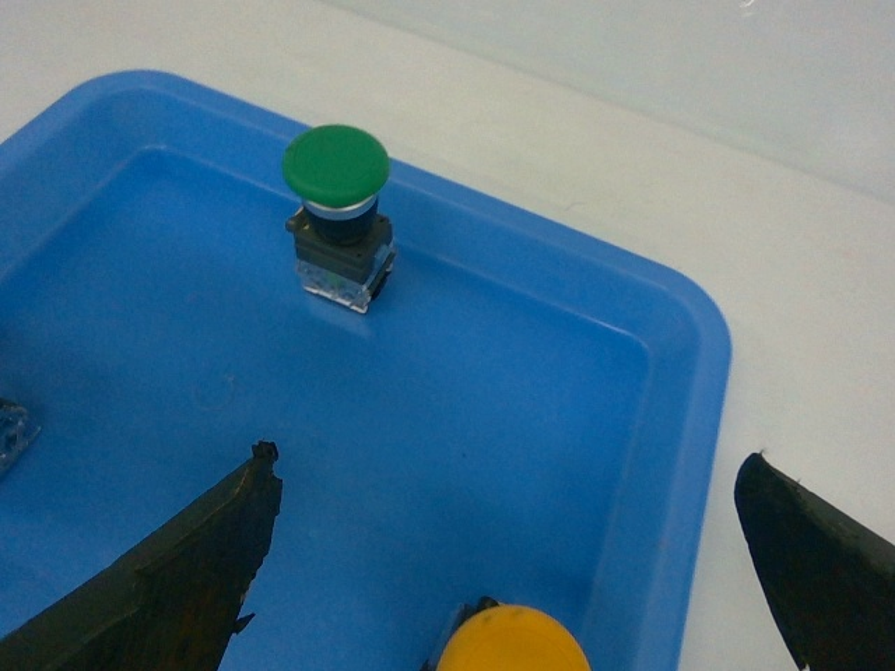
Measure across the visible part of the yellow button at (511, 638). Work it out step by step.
Actual span ≈ 2.9 cm
Endpoints: (452, 638), (574, 638)
Span in the image = 574 − 452 = 122 px
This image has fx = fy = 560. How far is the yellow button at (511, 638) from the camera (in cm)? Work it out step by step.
Distance = focal length × actual span / span in the image = 560 × 2.9 / 122 = 13.3 cm
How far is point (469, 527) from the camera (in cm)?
21.6
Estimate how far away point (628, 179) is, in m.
0.33
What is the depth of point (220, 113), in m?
0.27
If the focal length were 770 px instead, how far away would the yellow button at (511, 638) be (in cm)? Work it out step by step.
Distance = focal length × actual span / span in the image = 770 × 2.9 / 122 = 18.3 cm
